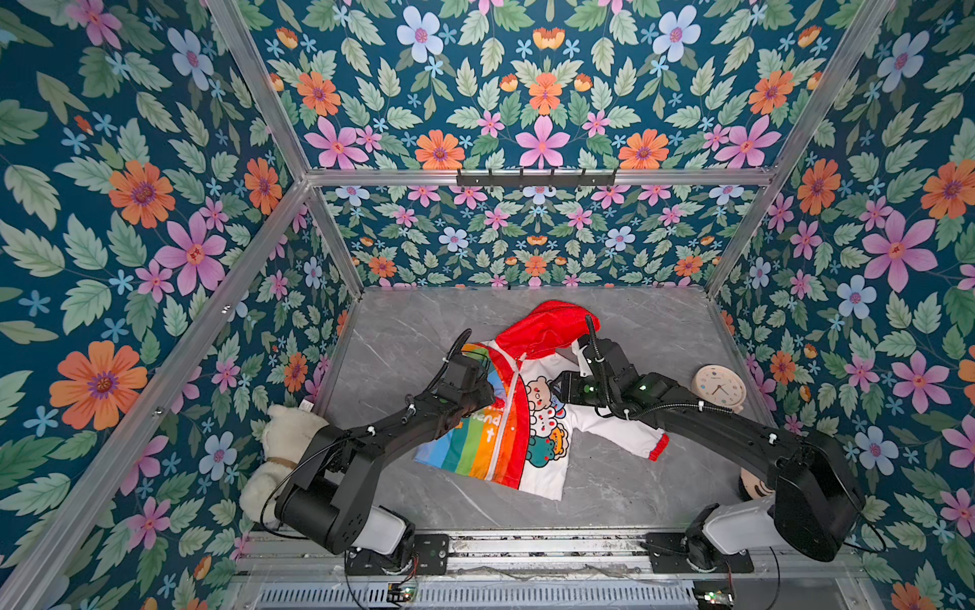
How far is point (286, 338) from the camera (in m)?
0.920
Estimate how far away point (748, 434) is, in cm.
48.5
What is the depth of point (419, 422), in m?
0.586
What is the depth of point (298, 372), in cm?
96.1
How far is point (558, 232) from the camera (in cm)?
110.5
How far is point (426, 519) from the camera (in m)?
0.803
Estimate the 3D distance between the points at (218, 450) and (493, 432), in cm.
55.1
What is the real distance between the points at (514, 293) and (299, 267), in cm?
61.9
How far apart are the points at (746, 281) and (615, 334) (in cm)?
41.3
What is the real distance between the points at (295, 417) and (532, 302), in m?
0.718
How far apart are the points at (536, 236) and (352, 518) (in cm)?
87.5
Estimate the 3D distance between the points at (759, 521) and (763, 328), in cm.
67.3
